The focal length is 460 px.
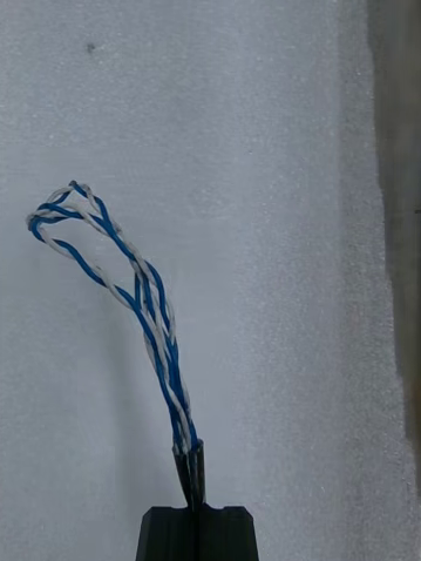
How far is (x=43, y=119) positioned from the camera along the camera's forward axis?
0.117 meters

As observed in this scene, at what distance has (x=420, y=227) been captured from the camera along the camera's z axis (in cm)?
12.2

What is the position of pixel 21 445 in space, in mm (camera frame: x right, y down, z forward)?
(-56, 49, 133)

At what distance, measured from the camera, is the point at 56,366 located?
0.428 ft

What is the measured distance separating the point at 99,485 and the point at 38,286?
2.57 inches

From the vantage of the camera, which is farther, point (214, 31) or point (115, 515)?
point (115, 515)

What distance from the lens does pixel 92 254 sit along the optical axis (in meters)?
0.126

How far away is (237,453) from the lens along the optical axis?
149 millimetres

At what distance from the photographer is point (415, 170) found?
12.0cm

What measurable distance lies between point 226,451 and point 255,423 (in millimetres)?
13

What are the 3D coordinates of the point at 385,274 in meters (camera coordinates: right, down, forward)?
(0.051, -0.002, 0.137)

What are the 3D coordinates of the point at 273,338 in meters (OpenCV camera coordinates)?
(0.020, 0.018, 0.144)

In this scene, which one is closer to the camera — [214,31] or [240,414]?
[214,31]

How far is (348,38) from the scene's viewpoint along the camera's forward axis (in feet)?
0.425

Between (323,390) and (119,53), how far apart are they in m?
0.116

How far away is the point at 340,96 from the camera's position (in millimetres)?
133

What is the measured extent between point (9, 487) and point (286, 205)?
11.7 centimetres

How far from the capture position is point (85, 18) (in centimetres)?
11.4

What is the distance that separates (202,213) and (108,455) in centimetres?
7.9

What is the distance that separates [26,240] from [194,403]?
69 millimetres
